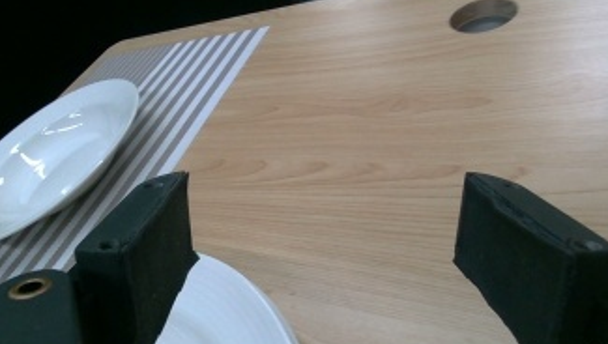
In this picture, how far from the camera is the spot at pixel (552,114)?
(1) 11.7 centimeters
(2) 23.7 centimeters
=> 2
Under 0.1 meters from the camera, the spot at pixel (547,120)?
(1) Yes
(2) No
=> 2
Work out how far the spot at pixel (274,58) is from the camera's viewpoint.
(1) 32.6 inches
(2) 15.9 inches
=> 2
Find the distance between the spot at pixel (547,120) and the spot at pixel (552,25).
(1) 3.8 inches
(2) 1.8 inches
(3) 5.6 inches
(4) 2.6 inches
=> 1
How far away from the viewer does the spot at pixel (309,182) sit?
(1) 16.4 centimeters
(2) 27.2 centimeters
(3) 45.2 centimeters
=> 2
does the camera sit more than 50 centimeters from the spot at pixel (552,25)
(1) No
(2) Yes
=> 1
